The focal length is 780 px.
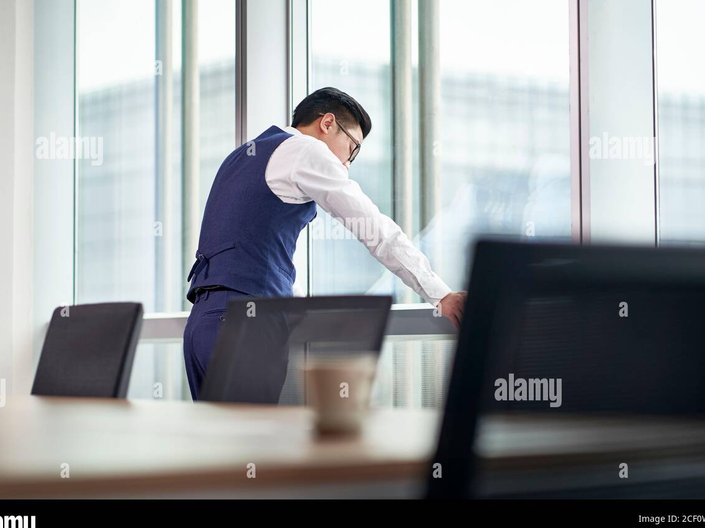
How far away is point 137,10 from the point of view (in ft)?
13.2

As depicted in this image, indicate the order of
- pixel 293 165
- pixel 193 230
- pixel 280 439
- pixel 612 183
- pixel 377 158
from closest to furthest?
pixel 280 439
pixel 293 165
pixel 612 183
pixel 377 158
pixel 193 230

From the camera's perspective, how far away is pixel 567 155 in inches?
106

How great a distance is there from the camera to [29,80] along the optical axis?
169 inches

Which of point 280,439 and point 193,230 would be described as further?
point 193,230

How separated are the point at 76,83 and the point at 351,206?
282 cm

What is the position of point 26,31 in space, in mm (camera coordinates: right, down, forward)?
(-1805, -1286, 4274)

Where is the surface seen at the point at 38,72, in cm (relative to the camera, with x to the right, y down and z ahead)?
(-176, -107, 432)

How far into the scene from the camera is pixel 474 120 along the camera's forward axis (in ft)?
9.50

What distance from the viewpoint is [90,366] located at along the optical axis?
2153 millimetres

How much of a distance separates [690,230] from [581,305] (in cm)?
212

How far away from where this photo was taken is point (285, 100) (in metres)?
3.58

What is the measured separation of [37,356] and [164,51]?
5.83 feet

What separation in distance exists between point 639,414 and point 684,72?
7.50 ft

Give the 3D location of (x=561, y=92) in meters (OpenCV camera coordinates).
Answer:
(0.74, -0.60, 2.73)

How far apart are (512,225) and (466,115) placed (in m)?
0.46

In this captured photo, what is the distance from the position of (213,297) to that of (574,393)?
1744 mm

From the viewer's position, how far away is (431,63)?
3.02m

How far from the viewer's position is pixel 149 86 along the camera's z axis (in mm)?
3982

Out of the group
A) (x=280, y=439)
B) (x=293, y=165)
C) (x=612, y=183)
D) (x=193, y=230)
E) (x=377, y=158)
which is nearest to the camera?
(x=280, y=439)

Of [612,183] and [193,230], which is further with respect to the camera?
[193,230]

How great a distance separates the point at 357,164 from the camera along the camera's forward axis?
3142mm

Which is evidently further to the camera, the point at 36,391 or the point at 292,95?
the point at 292,95
